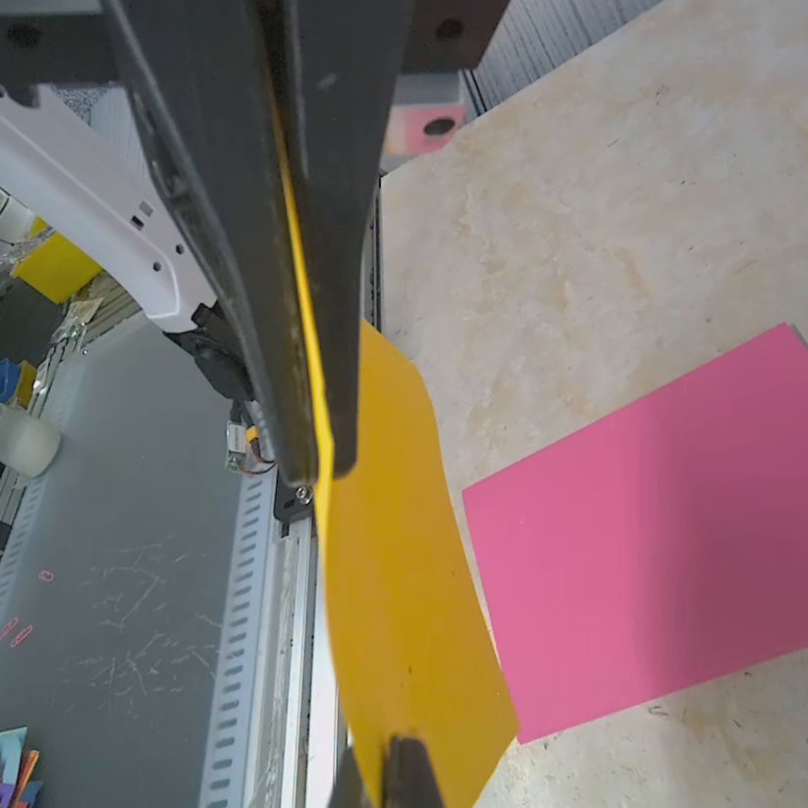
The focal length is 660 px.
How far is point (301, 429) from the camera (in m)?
0.10
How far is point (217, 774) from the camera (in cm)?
42.5
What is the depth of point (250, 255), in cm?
9.5
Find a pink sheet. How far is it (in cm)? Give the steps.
Pixel: (718, 528)
Edge pixels: (653, 392), (750, 665)
Span in the image = √((750 - 653)² + (665 - 392)²) = 290 px
Physical span ≈ 14.1 cm
Distance = focal length · physical span / span in the image = 660 · 14.1 / 290 = 32.1 cm
